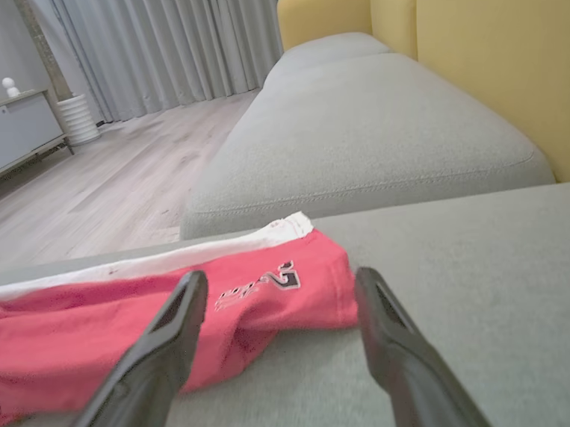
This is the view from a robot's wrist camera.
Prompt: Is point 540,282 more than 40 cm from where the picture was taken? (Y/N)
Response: N

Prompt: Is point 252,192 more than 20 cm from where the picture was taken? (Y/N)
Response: Y

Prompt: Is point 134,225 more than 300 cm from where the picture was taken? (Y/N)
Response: N

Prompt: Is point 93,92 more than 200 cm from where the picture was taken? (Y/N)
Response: Y

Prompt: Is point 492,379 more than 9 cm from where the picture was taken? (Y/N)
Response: Y

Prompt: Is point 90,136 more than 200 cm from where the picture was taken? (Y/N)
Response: Y

